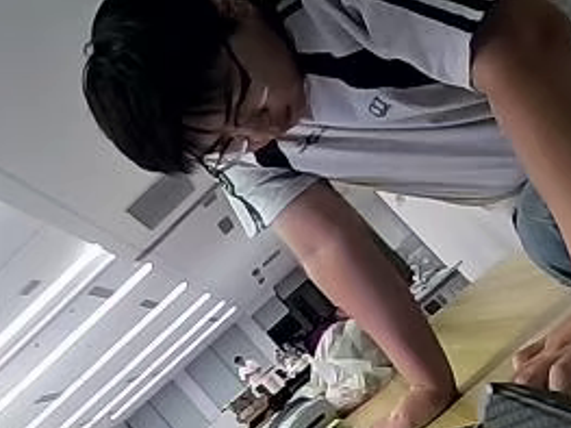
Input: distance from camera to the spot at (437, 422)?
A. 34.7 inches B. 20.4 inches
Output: A. 34.7 inches
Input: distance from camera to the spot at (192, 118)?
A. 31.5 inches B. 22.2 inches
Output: A. 31.5 inches
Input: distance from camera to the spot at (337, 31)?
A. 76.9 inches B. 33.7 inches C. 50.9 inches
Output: B. 33.7 inches
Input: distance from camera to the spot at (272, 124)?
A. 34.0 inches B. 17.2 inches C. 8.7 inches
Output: A. 34.0 inches
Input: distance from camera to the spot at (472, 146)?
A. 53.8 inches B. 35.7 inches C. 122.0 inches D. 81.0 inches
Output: B. 35.7 inches
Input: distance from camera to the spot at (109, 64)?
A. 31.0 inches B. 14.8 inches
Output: A. 31.0 inches
